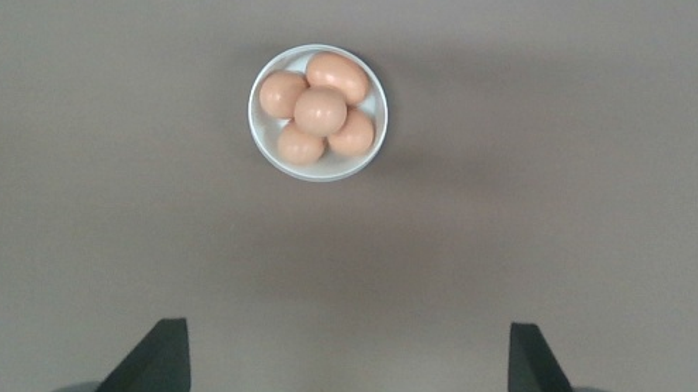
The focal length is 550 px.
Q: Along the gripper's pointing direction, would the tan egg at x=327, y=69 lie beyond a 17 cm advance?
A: yes
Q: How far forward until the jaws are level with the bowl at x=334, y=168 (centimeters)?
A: 32.2 cm
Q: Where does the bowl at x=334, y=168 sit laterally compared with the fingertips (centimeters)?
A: left by 3.5 cm
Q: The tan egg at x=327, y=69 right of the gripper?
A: no
